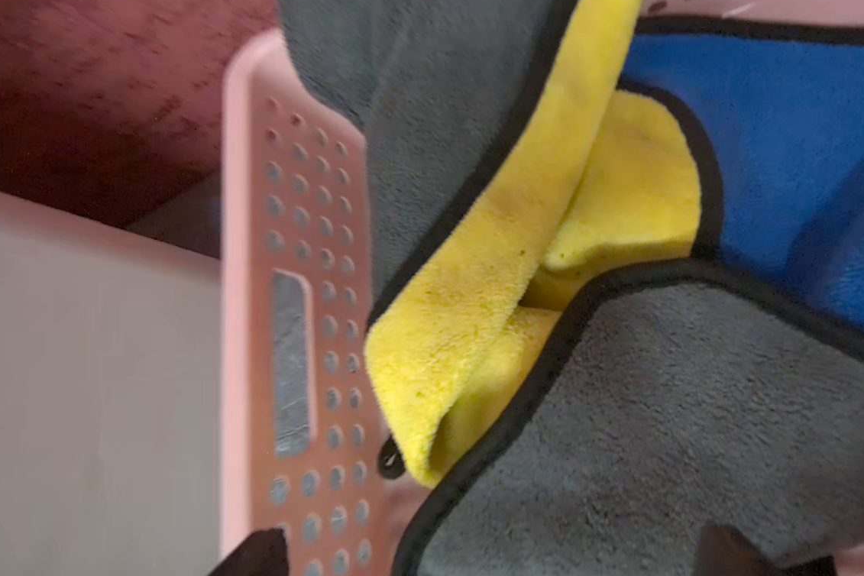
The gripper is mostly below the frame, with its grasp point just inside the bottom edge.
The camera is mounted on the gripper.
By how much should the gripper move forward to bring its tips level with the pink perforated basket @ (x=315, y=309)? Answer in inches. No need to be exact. Around 5 in to go.
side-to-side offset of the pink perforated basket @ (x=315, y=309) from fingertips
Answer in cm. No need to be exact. Estimate: 8 cm left.
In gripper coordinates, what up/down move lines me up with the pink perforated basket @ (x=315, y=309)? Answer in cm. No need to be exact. Move 3 cm down.
